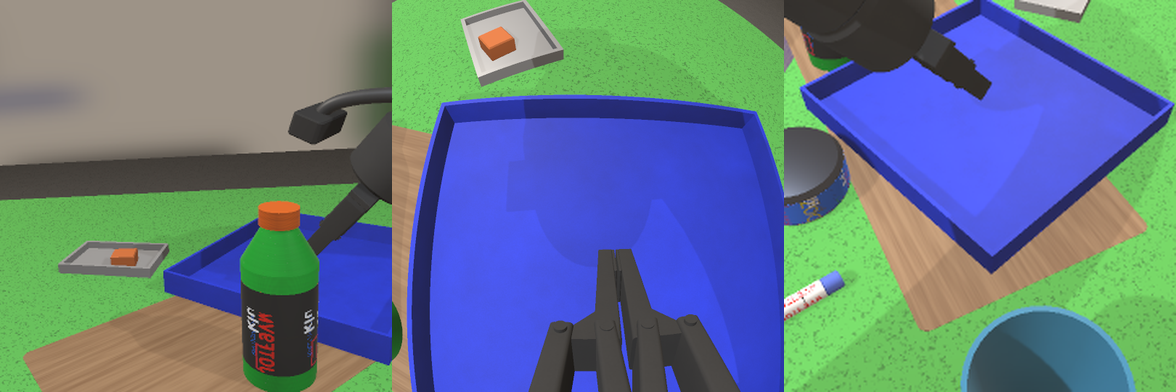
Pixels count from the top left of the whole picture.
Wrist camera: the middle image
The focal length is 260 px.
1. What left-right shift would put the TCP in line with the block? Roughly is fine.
left 10 centimeters
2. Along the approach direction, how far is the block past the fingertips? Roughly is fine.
12 centimeters
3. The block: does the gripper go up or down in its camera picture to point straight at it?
up
